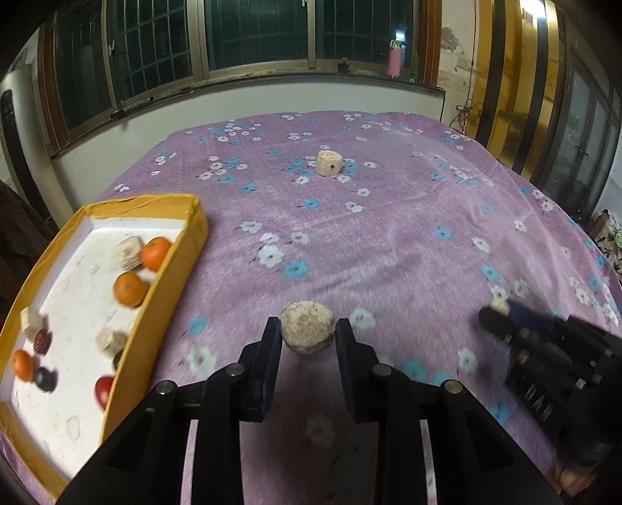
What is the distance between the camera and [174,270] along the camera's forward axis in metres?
0.164

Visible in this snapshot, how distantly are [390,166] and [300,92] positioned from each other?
98.5 centimetres

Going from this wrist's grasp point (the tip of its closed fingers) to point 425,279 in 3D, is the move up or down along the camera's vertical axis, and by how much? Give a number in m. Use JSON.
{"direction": "up", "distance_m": 0.021}

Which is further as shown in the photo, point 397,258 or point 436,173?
point 436,173

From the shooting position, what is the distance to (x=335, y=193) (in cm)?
27.6

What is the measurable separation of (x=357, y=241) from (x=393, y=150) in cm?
26.2

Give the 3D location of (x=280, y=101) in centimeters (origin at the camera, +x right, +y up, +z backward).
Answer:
(-14.4, 82.4, -102.2)

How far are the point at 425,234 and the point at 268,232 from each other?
0.160 m

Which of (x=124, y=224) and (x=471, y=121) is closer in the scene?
(x=124, y=224)

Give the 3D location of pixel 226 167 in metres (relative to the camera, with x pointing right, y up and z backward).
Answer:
(-0.130, 0.152, -0.346)

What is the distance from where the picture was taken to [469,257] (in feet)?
0.676

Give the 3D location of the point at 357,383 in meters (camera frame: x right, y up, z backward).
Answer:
(0.016, -0.040, -0.071)

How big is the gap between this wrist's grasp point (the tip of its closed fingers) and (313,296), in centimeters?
5.1

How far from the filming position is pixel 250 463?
9.8 centimetres

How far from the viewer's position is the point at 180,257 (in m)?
0.172

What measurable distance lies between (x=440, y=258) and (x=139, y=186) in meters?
0.453

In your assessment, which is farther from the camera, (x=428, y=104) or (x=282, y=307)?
(x=428, y=104)

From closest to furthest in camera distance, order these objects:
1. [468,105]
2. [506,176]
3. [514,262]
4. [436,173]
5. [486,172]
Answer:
[514,262] → [436,173] → [506,176] → [486,172] → [468,105]

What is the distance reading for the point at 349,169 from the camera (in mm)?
323

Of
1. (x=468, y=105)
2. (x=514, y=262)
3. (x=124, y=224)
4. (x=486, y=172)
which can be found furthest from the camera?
(x=468, y=105)

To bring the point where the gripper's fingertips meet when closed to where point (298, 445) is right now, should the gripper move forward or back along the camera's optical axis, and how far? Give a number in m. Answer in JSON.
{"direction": "back", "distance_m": 0.023}

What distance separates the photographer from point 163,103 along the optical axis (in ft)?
2.966

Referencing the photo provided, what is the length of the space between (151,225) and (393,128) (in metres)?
0.531

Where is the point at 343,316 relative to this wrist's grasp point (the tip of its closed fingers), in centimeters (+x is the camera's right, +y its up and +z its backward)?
(2.6, -0.4, -3.8)

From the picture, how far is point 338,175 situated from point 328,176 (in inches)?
0.56

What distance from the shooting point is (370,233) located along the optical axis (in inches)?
8.94

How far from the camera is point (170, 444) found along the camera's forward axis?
0.041 meters
